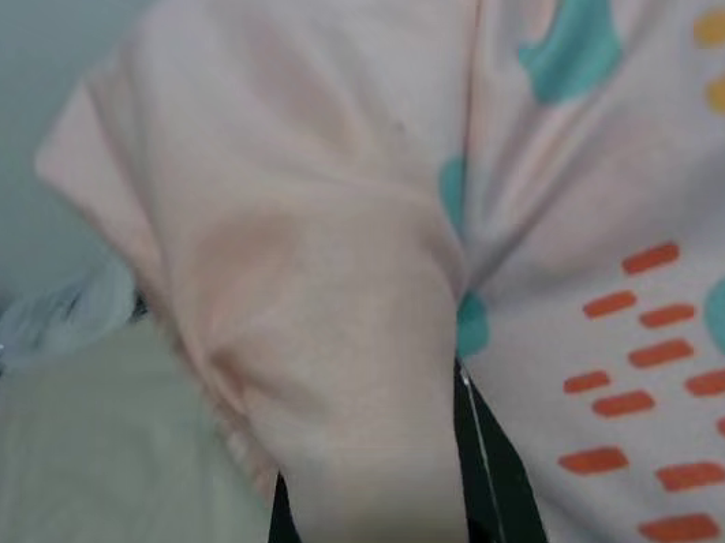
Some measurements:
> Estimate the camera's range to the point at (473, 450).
Approx. 7 centimeters
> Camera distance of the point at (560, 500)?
Approx. 9 centimeters
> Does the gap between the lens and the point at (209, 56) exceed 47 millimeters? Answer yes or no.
Yes
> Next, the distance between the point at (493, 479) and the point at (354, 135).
Approx. 6 centimeters
